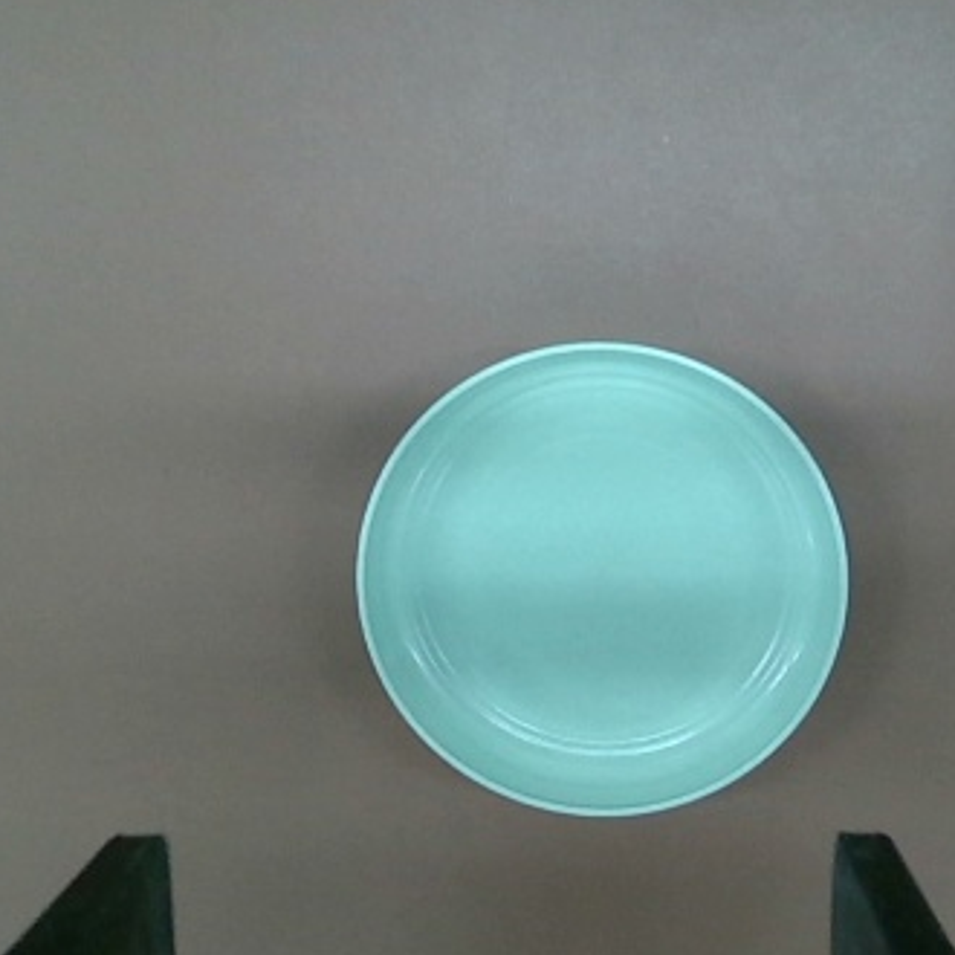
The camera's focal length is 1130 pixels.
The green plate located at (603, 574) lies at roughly 0.477 m from the camera.
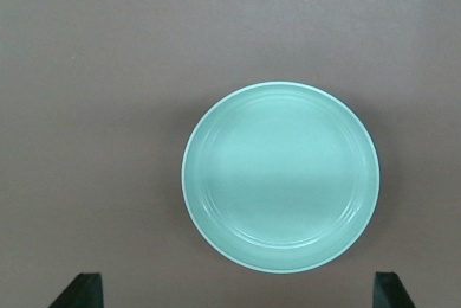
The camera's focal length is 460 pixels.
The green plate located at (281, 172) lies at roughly 0.483 m from the camera.
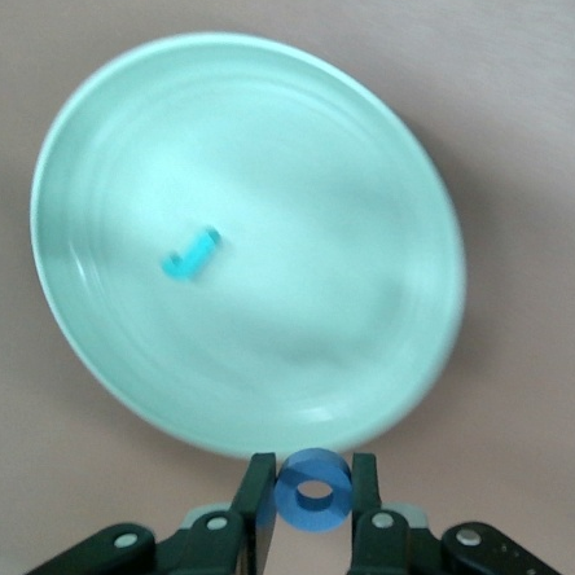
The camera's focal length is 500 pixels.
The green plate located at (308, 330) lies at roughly 0.255 m from the camera.
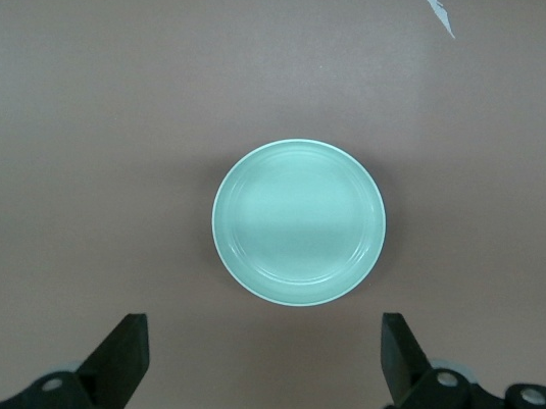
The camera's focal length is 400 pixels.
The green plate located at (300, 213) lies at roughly 0.475 m from the camera.
